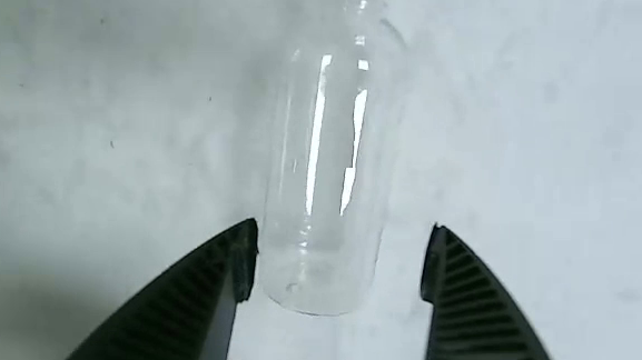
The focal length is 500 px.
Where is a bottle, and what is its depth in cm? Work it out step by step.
Pixel: (338, 107)
Edge pixels: (274, 130), (394, 145)
Size in pixels = √((394 − 274)² + (145 − 130)²) = 121 px
Physical size ≈ 4.5 cm
Distance from the camera = focal length × physical size ÷ size in pixels = 500 × 4.5 ÷ 121 = 18.6 cm
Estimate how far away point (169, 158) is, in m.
0.188
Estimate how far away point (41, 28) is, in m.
0.172
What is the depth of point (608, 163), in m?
0.191
